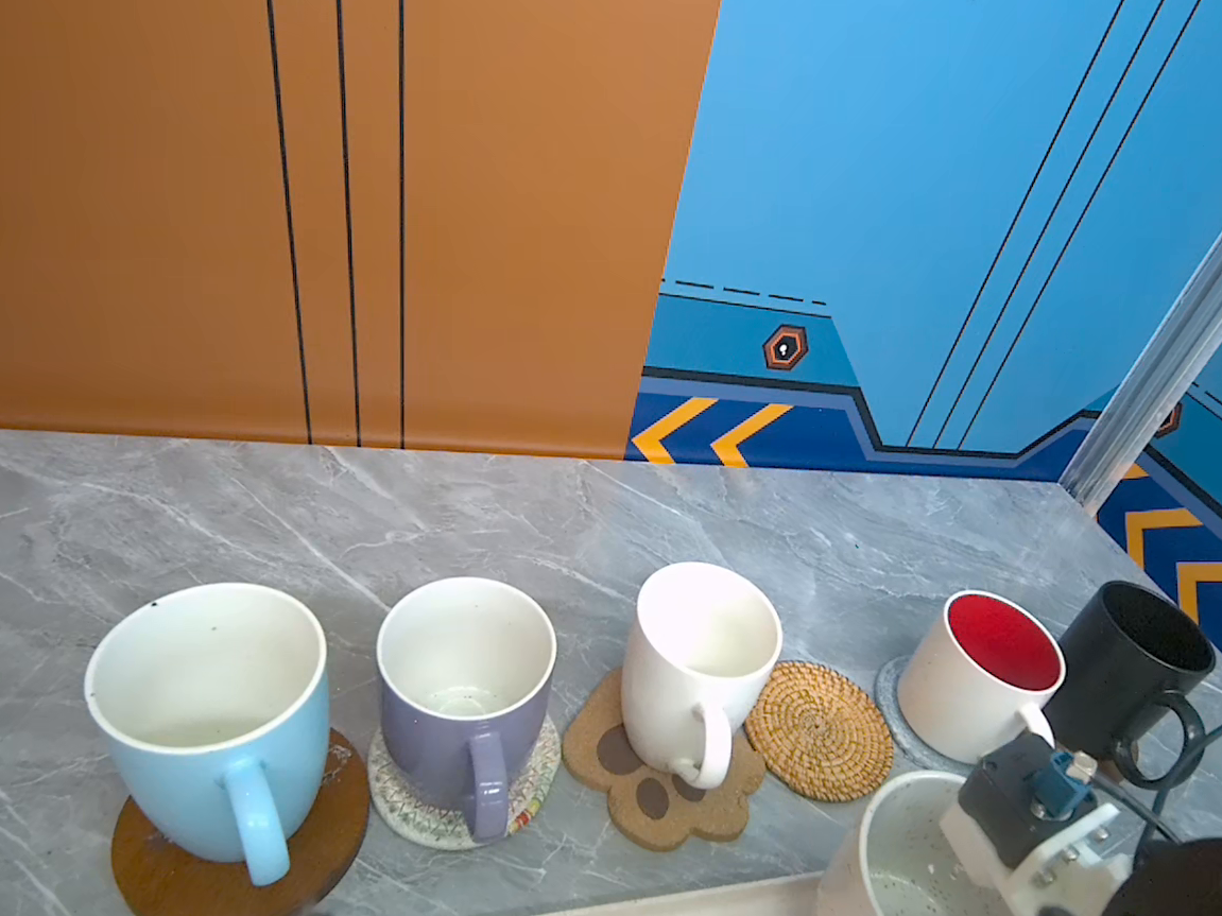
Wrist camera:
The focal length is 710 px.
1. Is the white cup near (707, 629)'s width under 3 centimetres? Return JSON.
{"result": false}
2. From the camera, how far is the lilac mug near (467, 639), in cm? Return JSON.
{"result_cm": 40.9}
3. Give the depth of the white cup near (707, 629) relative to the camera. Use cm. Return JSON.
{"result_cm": 43.8}
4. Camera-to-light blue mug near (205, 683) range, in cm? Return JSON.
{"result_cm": 33.6}
